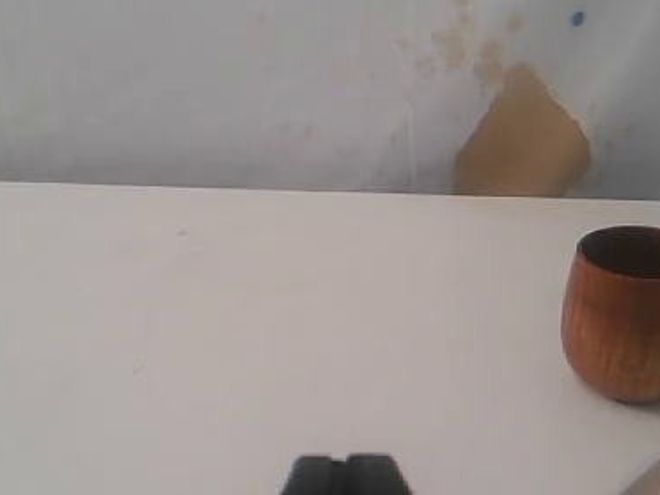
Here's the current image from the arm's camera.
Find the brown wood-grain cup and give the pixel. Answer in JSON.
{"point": [637, 313]}
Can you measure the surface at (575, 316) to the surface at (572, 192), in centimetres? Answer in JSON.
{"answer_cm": 32.3}
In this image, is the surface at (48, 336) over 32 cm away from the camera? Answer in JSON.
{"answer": true}
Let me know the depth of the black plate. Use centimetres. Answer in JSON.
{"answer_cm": null}
